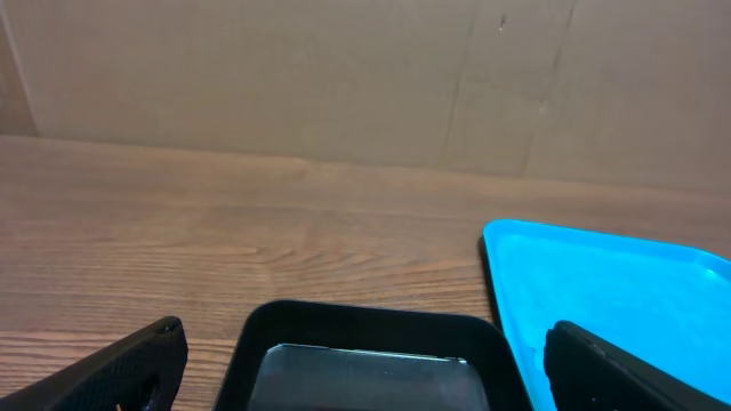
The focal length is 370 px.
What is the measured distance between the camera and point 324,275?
36.7 centimetres

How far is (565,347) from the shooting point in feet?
0.286

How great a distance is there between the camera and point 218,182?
20.15 inches

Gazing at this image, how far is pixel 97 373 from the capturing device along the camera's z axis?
2.56 inches

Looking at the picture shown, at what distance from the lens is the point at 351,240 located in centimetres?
42.5

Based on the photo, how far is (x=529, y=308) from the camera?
13.88 inches

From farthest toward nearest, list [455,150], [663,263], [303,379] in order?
[455,150], [663,263], [303,379]

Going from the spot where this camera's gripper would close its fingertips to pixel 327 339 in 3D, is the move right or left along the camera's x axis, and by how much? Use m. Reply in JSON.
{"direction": "left", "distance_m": 0.030}

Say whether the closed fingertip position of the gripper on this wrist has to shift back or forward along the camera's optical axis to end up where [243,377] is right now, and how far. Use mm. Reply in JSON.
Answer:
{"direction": "forward", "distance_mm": 155}

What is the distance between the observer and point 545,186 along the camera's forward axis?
615 millimetres

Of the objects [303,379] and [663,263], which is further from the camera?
[663,263]

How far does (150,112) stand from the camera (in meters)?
0.566

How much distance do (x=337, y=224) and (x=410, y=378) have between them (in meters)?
0.218

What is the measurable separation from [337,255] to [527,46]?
1.377ft

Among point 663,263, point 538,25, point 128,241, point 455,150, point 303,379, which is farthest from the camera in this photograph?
point 455,150

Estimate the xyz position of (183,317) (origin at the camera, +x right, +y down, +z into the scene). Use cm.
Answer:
(-15.1, 9.2, 30.4)

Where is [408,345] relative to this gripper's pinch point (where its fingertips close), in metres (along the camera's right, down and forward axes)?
(0.033, 0.074, 0.191)

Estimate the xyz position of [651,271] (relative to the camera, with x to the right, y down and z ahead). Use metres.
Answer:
(0.331, 0.075, 0.427)

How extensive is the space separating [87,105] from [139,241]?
1.043 feet

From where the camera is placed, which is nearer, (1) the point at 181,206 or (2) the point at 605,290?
(2) the point at 605,290

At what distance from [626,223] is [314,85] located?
1.640ft

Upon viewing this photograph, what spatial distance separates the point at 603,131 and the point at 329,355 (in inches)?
23.12

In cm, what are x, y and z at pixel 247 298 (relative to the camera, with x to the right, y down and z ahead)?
(-10.7, 8.2, 33.0)

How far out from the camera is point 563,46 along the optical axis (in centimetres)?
54.5

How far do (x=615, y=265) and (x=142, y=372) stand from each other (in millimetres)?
489

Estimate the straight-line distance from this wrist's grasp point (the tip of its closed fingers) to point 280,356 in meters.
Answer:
0.209

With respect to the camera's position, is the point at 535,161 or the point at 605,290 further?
the point at 535,161
